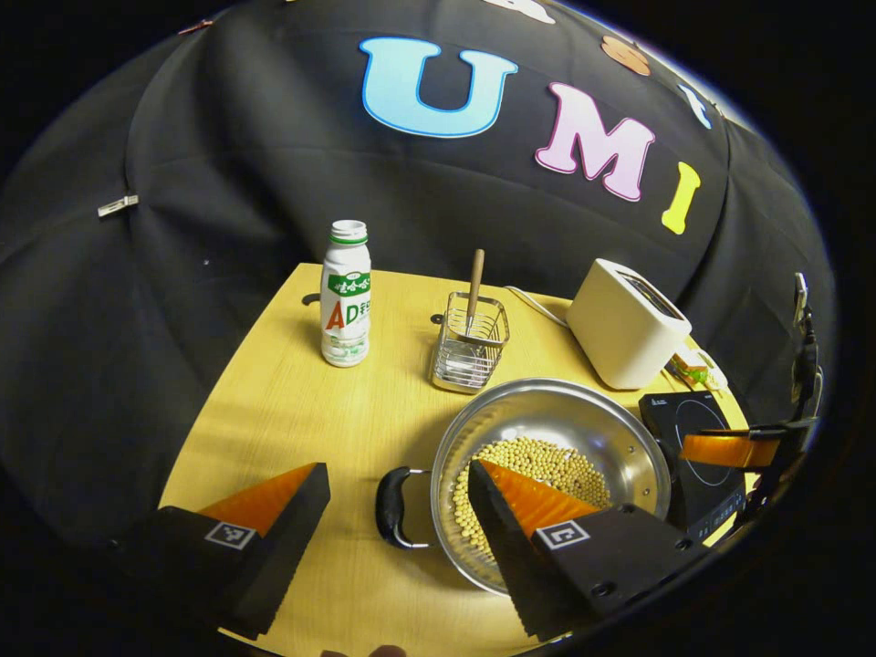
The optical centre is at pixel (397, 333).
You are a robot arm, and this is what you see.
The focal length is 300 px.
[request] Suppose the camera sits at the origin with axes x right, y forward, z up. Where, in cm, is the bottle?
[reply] (-5.7, 28.3, 8.8)
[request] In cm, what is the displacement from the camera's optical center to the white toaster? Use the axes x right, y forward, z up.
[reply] (35.0, 36.6, 1.7)
